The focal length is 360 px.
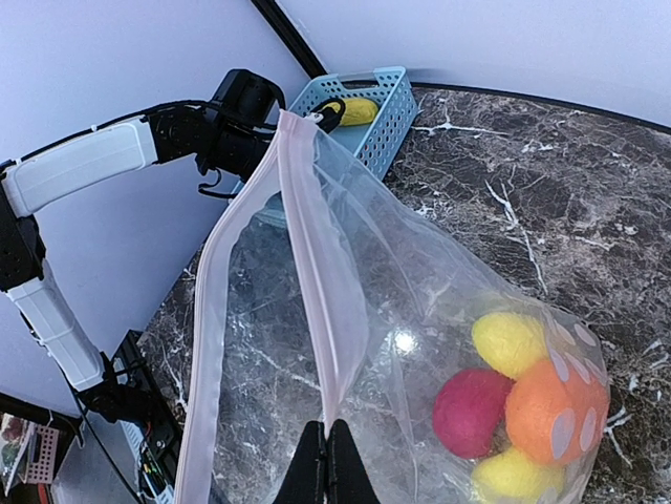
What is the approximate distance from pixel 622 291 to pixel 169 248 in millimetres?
753

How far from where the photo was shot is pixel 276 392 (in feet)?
1.43

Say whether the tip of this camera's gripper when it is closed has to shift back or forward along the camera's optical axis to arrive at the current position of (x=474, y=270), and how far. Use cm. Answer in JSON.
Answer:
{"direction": "forward", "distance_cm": 28.1}

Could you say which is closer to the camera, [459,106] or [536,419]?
[536,419]

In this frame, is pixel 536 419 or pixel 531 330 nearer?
pixel 536 419

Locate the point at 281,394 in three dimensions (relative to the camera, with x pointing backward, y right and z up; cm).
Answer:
(-43.0, -5.6, -17.9)

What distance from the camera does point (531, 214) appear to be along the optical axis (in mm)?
370

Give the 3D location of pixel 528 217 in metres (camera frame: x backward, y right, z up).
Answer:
(-0.369, 0.235, 0.040)

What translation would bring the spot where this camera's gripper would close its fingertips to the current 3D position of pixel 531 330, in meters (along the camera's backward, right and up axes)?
(-0.153, 0.161, -0.009)

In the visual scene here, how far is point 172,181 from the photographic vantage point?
2.158ft

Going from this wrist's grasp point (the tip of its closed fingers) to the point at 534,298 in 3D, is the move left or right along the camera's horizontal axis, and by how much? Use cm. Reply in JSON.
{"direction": "right", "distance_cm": 21.4}

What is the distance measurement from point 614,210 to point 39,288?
668mm

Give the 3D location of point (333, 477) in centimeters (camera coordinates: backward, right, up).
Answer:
(-6.7, 0.2, -4.8)

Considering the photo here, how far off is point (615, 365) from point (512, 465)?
0.497ft

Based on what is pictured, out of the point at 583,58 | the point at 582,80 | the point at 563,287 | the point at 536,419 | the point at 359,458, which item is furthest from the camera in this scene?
the point at 582,80

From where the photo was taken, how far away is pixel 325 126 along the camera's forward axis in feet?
1.55

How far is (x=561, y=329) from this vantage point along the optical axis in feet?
0.93

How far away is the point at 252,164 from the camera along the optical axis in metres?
0.43

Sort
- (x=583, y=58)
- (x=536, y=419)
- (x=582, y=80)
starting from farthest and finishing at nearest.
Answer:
(x=582, y=80)
(x=583, y=58)
(x=536, y=419)

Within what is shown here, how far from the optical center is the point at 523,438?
0.634 ft

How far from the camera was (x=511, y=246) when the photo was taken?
1.204ft

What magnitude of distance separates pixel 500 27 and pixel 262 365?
584 mm

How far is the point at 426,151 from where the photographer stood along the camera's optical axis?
1.643 ft

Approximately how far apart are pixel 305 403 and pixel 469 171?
362mm

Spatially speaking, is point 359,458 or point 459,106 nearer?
point 359,458

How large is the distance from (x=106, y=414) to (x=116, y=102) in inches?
20.83

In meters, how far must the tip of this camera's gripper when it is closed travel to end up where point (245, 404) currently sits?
0.40
